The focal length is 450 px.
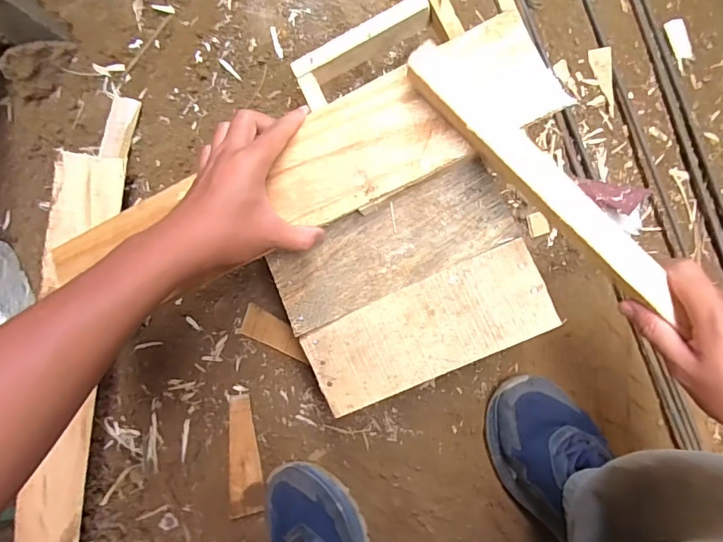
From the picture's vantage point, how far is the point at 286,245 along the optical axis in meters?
0.376

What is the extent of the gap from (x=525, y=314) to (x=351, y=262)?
0.169m

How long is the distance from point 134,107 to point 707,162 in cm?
74.8

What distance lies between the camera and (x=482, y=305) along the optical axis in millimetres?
408

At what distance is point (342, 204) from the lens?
15.48 inches

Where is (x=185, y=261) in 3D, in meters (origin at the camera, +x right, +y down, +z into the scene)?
(-0.123, -0.007, 0.322)

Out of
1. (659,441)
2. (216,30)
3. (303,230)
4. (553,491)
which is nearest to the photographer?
(303,230)

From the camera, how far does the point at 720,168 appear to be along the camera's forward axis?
53.1 cm

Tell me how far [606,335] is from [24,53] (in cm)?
81.4

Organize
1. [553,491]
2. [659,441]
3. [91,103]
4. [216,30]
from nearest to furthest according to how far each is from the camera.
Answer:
1. [553,491]
2. [659,441]
3. [216,30]
4. [91,103]

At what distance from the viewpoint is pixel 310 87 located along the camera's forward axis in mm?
415

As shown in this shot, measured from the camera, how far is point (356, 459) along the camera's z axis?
1.822 ft

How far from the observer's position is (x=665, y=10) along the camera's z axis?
54.7cm

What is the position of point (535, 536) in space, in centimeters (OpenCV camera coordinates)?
(19.0, 28.8, 47.8)

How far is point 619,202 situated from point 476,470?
1.115 feet

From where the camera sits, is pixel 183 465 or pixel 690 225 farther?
pixel 183 465

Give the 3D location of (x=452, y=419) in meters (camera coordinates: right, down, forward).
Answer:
(0.103, 0.167, 0.498)

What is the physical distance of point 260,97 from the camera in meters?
0.547

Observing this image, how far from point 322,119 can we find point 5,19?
0.501 metres

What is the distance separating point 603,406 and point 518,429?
0.138 meters

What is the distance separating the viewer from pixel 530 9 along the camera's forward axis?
0.528 m

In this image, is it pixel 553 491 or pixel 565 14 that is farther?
pixel 565 14

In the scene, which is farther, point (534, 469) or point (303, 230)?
point (534, 469)
